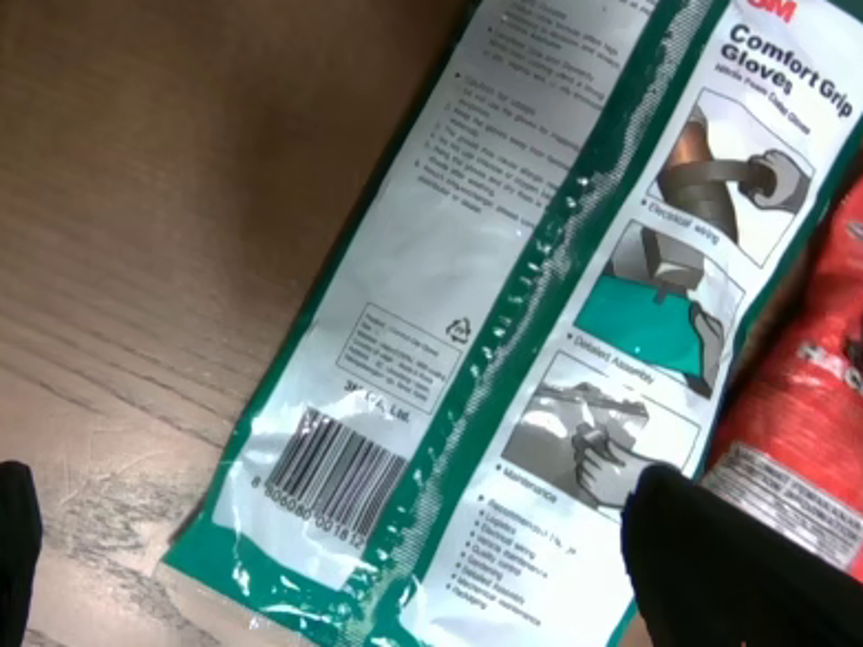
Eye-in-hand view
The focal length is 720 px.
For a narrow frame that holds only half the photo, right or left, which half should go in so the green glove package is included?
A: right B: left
A
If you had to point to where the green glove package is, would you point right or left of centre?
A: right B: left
A
